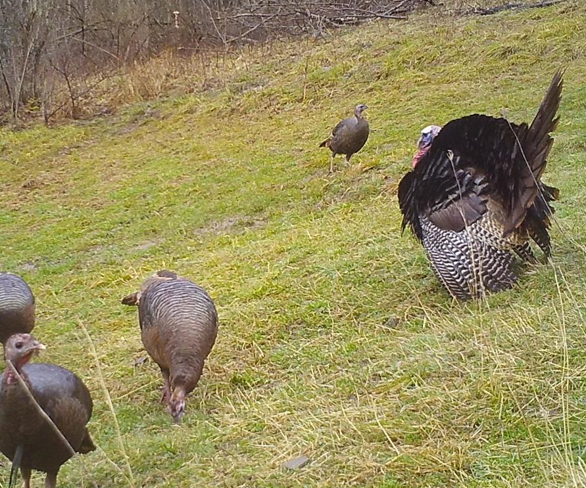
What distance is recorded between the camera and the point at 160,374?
5.03 m

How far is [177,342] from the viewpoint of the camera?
13.8ft

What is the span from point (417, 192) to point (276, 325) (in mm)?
1299

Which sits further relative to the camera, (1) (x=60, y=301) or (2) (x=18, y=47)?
(2) (x=18, y=47)

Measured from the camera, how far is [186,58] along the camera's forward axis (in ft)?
54.5

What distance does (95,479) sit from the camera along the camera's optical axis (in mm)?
3724

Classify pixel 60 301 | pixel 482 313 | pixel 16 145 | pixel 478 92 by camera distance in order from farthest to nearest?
pixel 16 145 → pixel 478 92 → pixel 60 301 → pixel 482 313

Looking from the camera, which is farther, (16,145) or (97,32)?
(97,32)

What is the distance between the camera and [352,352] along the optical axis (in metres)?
4.41

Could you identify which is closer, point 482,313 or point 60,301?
point 482,313

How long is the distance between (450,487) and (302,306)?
279 centimetres

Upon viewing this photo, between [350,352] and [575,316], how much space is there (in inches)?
50.0

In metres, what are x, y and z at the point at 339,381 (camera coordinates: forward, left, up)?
(3.99, -0.24, -0.71)

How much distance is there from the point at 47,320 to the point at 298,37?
1184 cm

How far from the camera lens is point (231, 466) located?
11.0 ft

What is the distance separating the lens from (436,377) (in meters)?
3.64

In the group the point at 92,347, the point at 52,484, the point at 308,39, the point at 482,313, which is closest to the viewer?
the point at 92,347

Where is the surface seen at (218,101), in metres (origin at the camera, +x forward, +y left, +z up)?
(14.04, 1.35, 2.57)

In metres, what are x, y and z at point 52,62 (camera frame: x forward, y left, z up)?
(15.28, 4.69, 3.56)

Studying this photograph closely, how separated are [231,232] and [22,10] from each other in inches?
341

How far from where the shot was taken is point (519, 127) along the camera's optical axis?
4.52 meters

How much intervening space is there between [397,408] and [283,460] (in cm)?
56

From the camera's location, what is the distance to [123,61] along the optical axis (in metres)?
16.9
